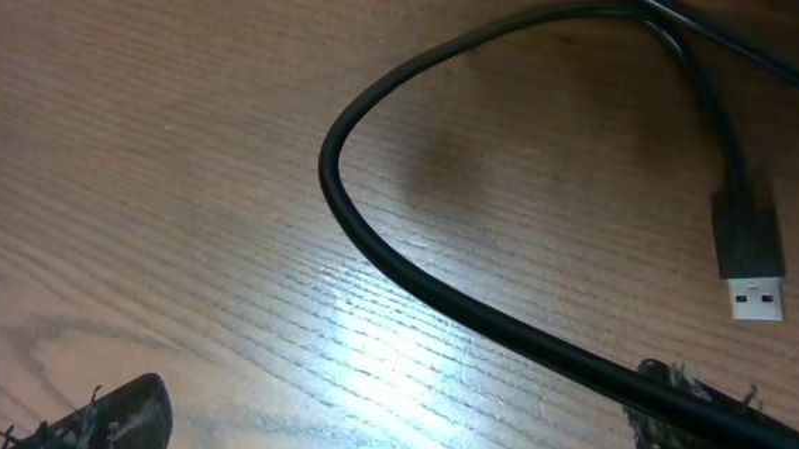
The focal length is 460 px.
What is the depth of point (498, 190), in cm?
16.0
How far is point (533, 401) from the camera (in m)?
0.171
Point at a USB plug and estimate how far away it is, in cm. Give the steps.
Location: (746, 220)
Opposite edges: (742, 199), (758, 320)
Apparent span = √((758 − 742)² + (320 − 199)²) = 122 px
Actual span ≈ 4.0 cm
Depth = focal length × actual span / apparent span = 460 × 4.0 / 122 = 15.1 cm
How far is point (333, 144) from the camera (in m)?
0.170
